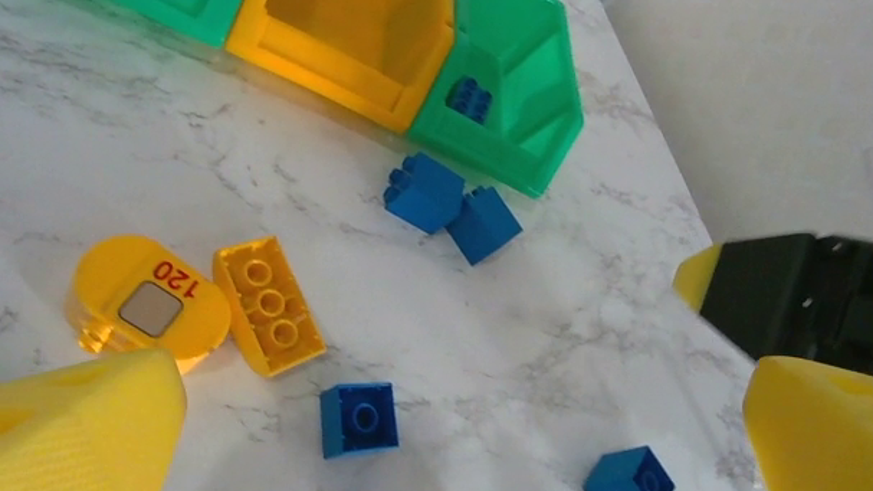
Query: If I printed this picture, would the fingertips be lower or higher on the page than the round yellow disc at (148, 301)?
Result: Lower.
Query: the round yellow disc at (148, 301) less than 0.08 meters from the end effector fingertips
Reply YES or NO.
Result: NO.
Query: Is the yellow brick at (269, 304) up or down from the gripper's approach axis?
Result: Down.
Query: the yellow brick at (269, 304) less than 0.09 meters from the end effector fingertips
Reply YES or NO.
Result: NO.
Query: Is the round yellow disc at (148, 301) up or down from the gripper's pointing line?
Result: Down.
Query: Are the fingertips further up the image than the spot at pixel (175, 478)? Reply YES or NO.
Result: YES.
